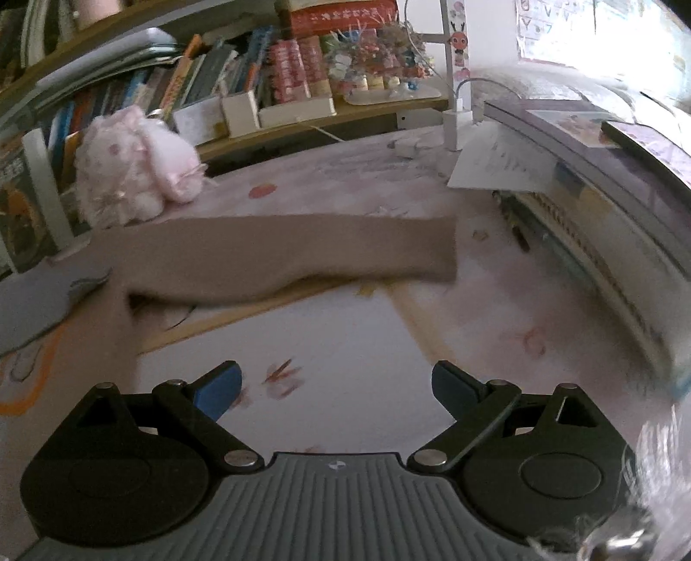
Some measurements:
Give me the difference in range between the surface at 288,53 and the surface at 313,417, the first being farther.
0.256 metres

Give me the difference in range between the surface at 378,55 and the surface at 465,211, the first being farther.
0.133 metres

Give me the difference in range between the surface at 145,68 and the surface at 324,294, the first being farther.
0.129 metres

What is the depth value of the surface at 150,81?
0.405 metres

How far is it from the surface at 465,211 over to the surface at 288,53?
0.404 metres

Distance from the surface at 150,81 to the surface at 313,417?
0.581 metres

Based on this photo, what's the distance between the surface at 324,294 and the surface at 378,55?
0.447 metres

